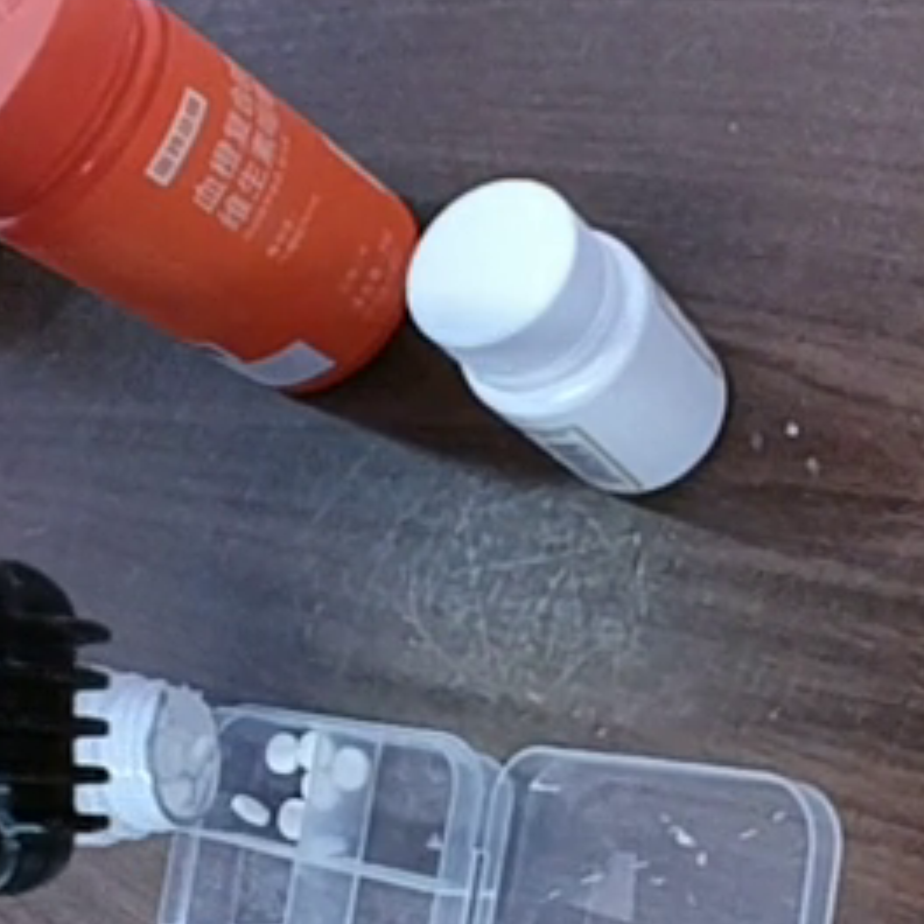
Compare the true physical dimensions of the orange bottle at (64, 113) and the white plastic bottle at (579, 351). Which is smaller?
the white plastic bottle

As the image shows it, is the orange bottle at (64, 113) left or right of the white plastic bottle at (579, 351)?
left

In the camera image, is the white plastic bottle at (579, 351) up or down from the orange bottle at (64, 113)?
down

